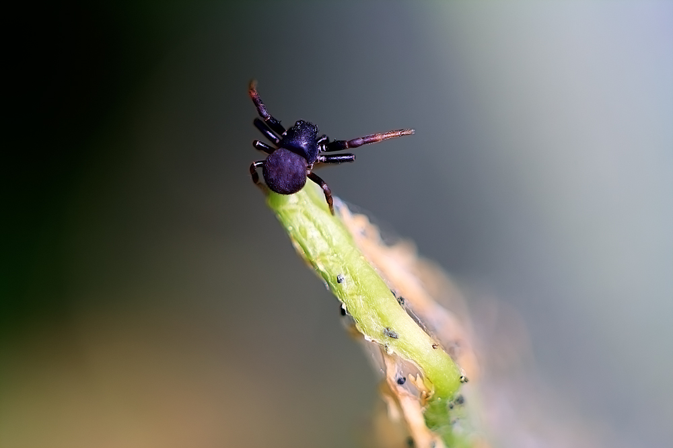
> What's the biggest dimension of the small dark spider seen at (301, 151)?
0.010 metres.
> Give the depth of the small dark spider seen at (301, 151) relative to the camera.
0.044 metres.
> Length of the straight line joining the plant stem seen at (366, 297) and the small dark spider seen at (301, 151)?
0.013 metres.
